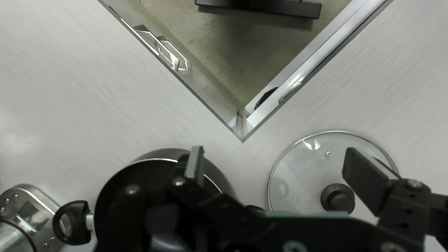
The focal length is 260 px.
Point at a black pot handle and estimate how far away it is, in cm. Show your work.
Pixel: (77, 209)
Endpoints: (52, 224), (85, 222)
Apparent span = √((85 - 52)² + (224 - 222)²) = 33 px
Real span ≈ 5.5 cm
Depth = focal length × real span / apparent span = 260 × 5.5 / 33 = 43.3 cm
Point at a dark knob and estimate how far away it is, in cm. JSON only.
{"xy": [338, 194], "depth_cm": 45.8}
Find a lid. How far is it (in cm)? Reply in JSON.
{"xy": [307, 170], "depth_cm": 50.7}
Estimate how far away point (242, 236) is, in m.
0.08
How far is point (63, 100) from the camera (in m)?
0.52
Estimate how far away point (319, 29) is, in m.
1.39
